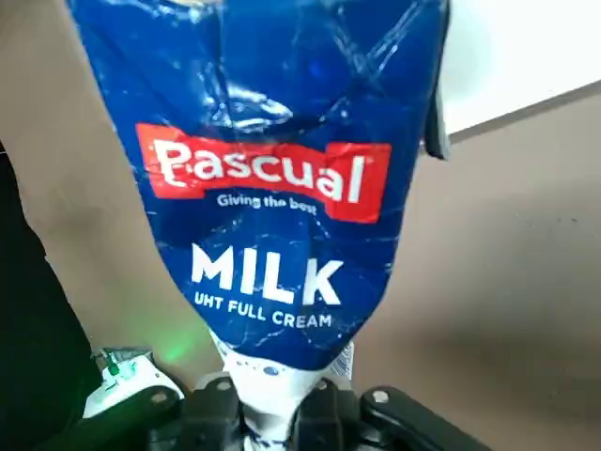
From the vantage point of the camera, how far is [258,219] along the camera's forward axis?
7.2cm

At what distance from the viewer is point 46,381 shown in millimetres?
639

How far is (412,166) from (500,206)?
0.864 feet

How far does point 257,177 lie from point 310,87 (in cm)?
1.9

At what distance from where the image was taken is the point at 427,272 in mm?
338

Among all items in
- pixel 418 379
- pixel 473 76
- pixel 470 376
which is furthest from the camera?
pixel 418 379

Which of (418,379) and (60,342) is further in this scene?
(60,342)

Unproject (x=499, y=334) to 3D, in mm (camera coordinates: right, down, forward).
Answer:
(178, 97, 325)

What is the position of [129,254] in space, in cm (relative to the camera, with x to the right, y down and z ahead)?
(-26.1, 4.1, 54.7)

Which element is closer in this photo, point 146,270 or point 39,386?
point 146,270

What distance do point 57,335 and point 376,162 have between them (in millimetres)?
791

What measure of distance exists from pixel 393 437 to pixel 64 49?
1.904 ft

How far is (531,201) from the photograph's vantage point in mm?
280

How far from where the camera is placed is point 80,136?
1.682 feet

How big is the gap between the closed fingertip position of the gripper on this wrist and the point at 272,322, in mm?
84

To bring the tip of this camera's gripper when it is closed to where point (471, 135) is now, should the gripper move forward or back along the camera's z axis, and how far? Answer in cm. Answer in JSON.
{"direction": "forward", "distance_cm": 12.9}

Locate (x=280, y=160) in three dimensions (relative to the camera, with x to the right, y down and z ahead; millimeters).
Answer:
(-4, -12, 66)

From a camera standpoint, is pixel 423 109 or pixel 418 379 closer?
pixel 423 109

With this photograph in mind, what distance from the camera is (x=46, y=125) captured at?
542 mm

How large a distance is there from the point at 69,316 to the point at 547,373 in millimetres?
758

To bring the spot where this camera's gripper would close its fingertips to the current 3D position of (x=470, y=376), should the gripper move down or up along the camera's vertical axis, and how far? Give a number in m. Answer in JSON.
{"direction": "down", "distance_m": 0.090}

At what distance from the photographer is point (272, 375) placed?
0.285 ft

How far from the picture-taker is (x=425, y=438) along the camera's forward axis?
85 millimetres

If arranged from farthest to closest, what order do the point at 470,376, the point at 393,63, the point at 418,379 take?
the point at 418,379, the point at 470,376, the point at 393,63

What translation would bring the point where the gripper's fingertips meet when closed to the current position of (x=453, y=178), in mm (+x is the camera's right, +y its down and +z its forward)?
(134, -95, 146)

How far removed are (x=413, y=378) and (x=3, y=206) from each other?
2.391 feet

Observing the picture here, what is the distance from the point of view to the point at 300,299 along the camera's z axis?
76mm
